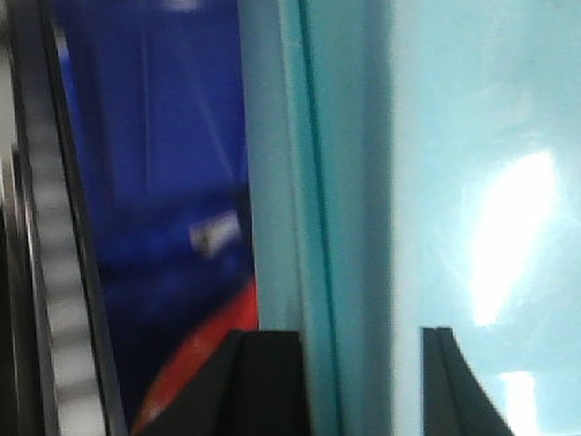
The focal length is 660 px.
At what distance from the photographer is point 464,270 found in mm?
193

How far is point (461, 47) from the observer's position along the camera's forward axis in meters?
0.186

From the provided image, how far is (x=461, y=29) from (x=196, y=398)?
13.8 centimetres

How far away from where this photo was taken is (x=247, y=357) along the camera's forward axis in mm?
103

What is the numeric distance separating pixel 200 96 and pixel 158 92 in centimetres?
2.8

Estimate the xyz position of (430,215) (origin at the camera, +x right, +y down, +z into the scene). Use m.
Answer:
(0.040, -0.001, 0.189)

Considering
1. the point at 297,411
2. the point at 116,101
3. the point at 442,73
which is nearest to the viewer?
the point at 297,411

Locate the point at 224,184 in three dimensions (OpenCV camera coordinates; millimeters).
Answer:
(-54, -28, 550)

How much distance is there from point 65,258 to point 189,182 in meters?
0.117

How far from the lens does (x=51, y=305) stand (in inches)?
17.40

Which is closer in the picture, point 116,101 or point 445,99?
point 445,99

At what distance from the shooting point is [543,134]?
0.191 metres

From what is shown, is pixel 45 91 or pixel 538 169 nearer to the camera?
pixel 538 169

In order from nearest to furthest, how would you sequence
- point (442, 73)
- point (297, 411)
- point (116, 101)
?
point (297, 411)
point (442, 73)
point (116, 101)

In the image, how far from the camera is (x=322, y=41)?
0.107 meters

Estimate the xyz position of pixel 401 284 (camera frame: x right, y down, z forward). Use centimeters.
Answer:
(1.4, 0.8, 8.5)

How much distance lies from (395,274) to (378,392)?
0.057ft

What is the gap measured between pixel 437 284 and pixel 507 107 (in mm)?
55

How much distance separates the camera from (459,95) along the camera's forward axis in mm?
187

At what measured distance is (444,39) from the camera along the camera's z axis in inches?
7.28

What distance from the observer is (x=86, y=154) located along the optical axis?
50.6 cm

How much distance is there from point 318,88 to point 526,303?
118 millimetres

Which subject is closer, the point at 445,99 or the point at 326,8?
the point at 326,8
